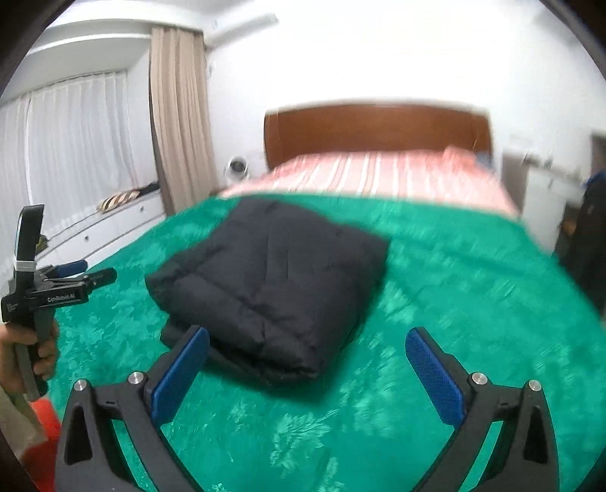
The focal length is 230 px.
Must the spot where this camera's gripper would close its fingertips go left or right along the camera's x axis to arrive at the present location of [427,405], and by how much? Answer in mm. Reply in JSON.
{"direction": "right", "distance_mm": 137}

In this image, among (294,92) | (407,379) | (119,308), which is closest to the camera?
(407,379)

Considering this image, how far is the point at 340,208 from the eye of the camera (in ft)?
2.778

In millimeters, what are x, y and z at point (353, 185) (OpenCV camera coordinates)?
(239, -369, 1137)

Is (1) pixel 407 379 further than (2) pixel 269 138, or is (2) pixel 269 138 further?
(2) pixel 269 138

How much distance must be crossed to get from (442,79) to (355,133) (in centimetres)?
93.6

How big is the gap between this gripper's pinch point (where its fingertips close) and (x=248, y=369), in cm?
15.4

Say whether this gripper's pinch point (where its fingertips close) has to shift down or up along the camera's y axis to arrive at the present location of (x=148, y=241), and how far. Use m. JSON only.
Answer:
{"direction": "up", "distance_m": 0.094}

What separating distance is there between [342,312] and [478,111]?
79.41 inches

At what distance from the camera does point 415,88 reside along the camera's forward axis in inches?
52.42

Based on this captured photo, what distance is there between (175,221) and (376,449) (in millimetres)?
989

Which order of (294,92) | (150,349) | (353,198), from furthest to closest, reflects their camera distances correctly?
1. (294,92)
2. (353,198)
3. (150,349)

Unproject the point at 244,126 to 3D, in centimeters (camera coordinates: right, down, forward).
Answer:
(-61.9, -128.9, 197.2)

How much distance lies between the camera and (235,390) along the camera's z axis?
9.43 inches

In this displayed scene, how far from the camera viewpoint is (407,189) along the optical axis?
109.1 centimetres

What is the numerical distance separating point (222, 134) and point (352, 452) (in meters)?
2.604

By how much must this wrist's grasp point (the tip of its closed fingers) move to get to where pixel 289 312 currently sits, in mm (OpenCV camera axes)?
(-20, 21, 110)

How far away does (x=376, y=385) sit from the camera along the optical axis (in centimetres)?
23.8

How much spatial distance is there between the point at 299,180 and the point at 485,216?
103.1 cm

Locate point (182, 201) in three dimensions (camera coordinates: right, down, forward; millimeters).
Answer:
(-1196, -536, 1949)

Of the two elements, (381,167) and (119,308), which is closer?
(119,308)

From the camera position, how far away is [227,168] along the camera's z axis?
1.994 m

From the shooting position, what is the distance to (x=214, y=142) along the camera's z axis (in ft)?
7.115

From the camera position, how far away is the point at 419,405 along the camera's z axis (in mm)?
203

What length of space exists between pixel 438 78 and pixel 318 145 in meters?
1.207

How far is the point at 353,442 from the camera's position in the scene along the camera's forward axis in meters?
0.177

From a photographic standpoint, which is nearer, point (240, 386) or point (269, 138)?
point (240, 386)
